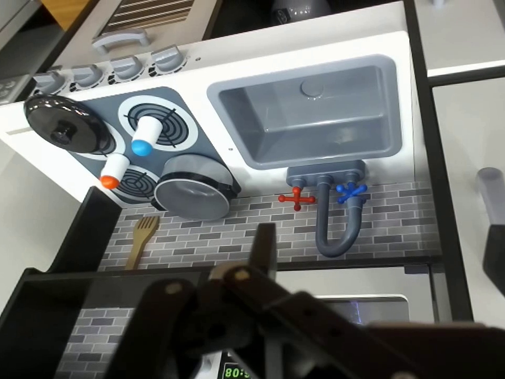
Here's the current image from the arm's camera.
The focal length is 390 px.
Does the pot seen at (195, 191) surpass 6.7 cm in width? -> yep
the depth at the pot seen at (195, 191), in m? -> ~0.650 m
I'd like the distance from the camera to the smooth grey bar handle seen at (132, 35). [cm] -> ~62.3 cm
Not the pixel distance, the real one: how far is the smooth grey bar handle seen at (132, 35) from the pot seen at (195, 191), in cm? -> ~27.0 cm
